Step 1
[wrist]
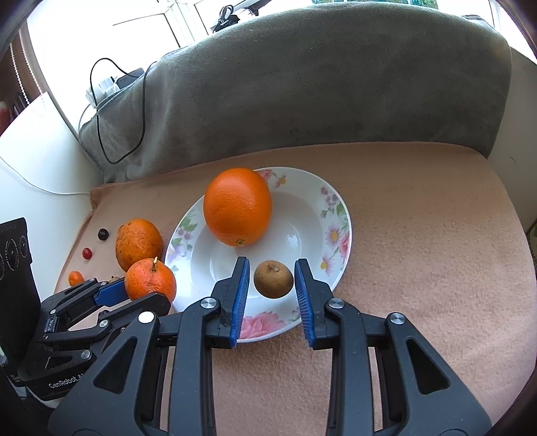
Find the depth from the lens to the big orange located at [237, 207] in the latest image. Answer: Roughly 16.7 cm
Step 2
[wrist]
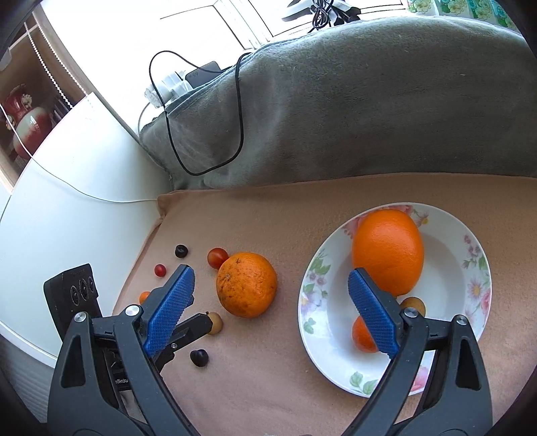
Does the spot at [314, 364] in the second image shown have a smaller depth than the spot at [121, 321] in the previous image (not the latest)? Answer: No
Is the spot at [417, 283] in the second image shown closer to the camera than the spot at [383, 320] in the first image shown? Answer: No
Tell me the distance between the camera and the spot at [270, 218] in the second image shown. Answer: Roughly 30.2 cm
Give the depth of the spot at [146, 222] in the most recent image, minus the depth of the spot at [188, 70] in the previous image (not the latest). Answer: 27.2 cm
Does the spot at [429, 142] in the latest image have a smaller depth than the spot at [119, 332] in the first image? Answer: No
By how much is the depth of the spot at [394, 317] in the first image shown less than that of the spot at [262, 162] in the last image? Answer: 20.4 cm
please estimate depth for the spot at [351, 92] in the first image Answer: Roughly 18.5 cm
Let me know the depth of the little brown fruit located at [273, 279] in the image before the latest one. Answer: Roughly 10.9 cm
